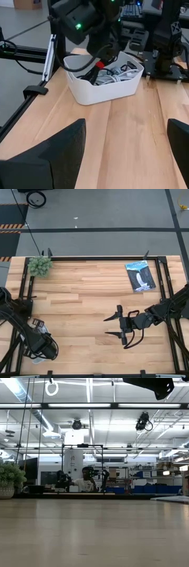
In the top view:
[request] Tell me whether the white bin at (x=103, y=92) is left or right of the end effector.
[reply] Left
[request] What's the remaining forward stroke to the white bin at (x=103, y=92)? Report lengths in cm. A rough figure will do.
[reply] 31 centimeters
